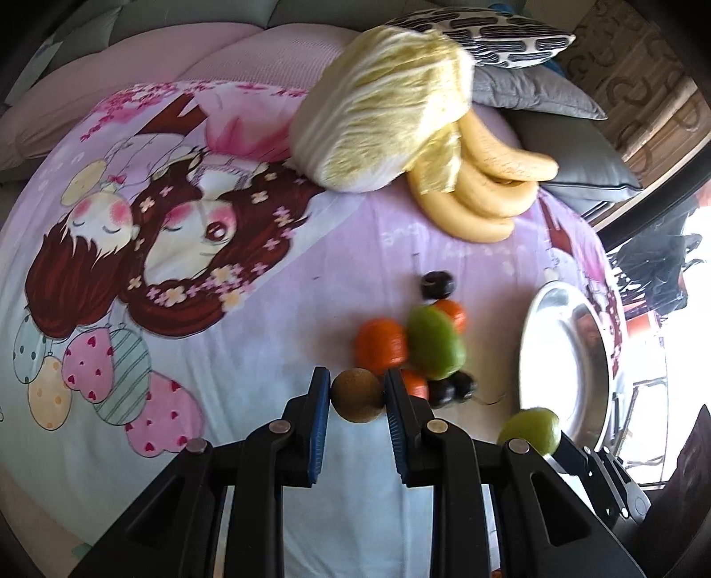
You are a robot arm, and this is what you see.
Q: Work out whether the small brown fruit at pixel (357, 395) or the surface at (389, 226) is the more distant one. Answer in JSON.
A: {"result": "surface at (389, 226)"}
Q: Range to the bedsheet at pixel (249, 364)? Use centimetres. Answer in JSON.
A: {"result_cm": 17.8}
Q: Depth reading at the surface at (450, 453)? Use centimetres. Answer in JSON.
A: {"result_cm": 6.4}
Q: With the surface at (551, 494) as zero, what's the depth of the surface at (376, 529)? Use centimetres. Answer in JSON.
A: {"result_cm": 11.1}
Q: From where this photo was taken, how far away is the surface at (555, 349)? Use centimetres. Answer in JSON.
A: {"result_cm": 27.1}
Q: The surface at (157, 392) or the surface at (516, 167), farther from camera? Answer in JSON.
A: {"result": "surface at (516, 167)"}
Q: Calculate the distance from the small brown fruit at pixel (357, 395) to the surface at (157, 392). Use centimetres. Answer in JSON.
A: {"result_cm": 14.6}
